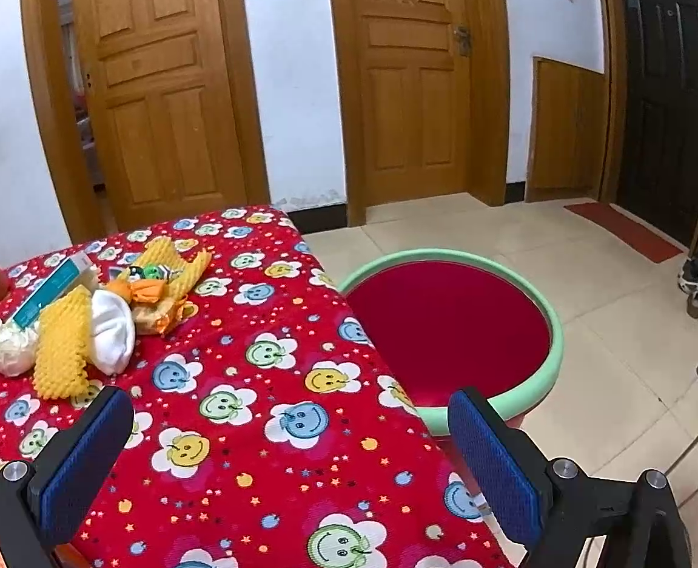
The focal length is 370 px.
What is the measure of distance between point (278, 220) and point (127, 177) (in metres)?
1.61

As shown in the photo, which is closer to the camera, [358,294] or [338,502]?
[338,502]

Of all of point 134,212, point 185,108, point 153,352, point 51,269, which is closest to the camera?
point 153,352

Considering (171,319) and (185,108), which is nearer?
(171,319)

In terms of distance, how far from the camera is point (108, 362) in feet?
0.77

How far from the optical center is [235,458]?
0.634 feet

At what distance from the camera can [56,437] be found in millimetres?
65

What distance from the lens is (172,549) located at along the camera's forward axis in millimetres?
139

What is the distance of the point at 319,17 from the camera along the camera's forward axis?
1277 millimetres

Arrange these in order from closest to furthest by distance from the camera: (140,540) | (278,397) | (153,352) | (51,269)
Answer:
1. (140,540)
2. (278,397)
3. (153,352)
4. (51,269)

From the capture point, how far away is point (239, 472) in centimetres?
18.5

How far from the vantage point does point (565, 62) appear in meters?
1.66

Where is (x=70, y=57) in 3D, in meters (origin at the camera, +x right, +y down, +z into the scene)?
(-1.420, -1.221, 1.294)

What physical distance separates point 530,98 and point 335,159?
1221 mm

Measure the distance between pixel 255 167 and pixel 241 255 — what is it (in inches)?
48.86

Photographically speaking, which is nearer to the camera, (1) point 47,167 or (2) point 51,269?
(2) point 51,269

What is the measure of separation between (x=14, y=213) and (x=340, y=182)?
1.58m

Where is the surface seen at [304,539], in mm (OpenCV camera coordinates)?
(-17, 126, 153)

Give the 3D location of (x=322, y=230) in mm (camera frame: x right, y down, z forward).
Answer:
(-123, -255, 1790)

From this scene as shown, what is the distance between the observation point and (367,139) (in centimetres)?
184.5

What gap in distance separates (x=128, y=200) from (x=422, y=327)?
182.4 centimetres

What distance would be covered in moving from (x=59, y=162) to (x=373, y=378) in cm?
166.7

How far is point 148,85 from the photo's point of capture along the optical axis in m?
1.42
